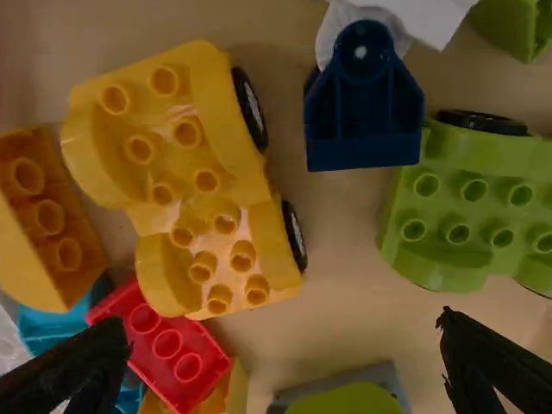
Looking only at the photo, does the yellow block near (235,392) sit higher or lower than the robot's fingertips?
The yellow block near (235,392) is lower in the photo.
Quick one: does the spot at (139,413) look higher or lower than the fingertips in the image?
In the image, the spot at (139,413) appears lower than the fingertips.
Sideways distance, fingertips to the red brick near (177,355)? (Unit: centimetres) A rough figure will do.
The left-right offset of the red brick near (177,355) with respect to the end effector is 5 centimetres left.
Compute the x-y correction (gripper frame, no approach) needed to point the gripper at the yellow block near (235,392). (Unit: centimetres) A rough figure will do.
In the gripper's frame, pointing the fingers straight at the yellow block near (235,392) calls for a shift of 2 centimetres left and 8 centimetres down.
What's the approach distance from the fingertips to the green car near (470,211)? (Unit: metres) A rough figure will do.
Measured along the approach axis, the fingertips are short of the green car near (470,211) by 0.03 metres.
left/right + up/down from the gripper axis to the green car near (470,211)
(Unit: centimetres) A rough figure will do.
Aligning the claw with the green car near (470,211) in the end effector's frame takes 6 centimetres right and 2 centimetres up.
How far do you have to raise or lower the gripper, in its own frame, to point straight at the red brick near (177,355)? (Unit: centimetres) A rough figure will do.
The gripper's vertical error to the red brick near (177,355), expressed in its own frame, is 5 centimetres down.
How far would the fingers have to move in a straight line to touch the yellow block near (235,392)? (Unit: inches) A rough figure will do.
Right now, the yellow block near (235,392) is 3 inches from the gripper tips.
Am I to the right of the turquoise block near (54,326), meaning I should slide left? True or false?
true
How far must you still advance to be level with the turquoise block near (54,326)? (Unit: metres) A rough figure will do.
For the fingertips to be even with the turquoise block near (54,326), the arm must advance 0.04 metres.
